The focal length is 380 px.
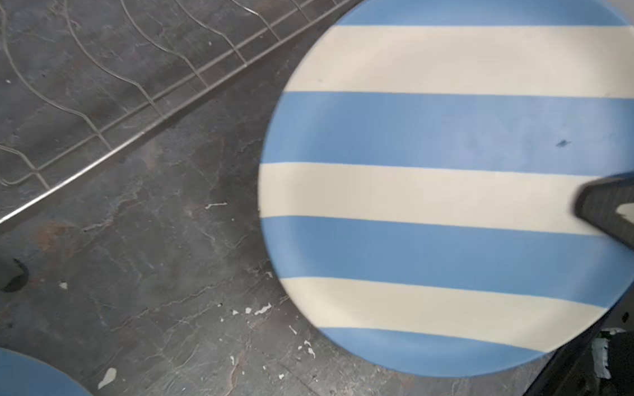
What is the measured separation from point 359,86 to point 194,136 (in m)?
0.125

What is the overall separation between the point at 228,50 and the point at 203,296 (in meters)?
0.180

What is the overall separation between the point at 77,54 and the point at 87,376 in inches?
7.46

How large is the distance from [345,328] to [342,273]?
3.4 cm

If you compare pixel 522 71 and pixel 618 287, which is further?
pixel 618 287

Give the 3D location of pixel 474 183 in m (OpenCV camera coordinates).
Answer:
(0.080, -0.006, 0.206)

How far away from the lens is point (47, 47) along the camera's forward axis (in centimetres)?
23.1

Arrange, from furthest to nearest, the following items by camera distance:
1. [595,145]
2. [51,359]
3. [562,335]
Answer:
[562,335] → [595,145] → [51,359]

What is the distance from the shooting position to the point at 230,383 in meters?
0.221

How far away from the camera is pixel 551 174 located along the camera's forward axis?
8.07 inches

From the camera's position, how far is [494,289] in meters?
0.218

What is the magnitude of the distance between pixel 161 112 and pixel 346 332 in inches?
7.27

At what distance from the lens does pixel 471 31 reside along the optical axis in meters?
0.190

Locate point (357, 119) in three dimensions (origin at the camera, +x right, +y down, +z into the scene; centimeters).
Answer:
(2.0, -3.7, 20.2)

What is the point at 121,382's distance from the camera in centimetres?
19.4

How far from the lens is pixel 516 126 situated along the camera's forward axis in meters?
0.199

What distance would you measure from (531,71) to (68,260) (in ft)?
0.846

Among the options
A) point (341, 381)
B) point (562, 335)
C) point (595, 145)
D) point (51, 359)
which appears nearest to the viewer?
point (51, 359)

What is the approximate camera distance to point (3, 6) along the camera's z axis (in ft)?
0.740

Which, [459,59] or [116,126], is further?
[116,126]

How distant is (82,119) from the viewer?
22.8cm

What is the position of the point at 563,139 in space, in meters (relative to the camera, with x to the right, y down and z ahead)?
(0.119, -0.026, 0.201)

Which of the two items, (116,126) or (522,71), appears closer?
(522,71)
